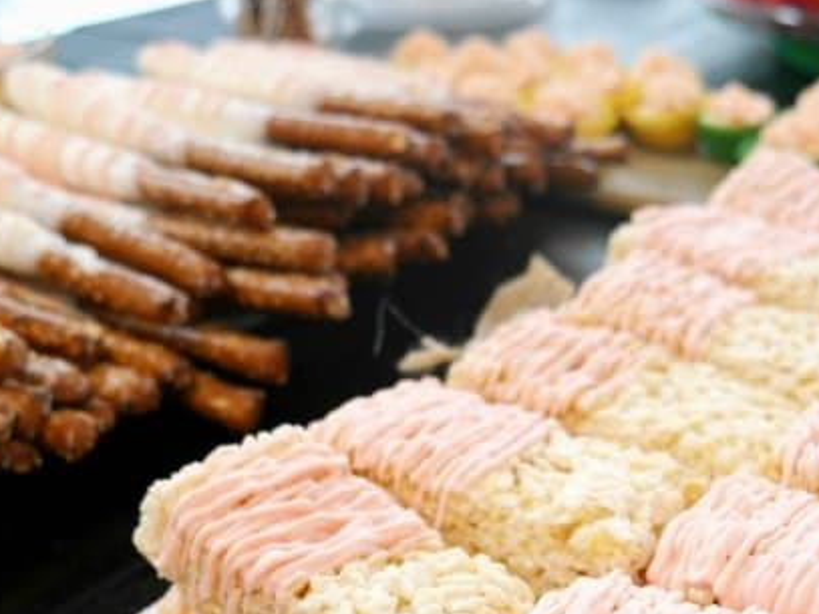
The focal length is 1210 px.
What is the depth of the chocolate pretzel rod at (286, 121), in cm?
54.4
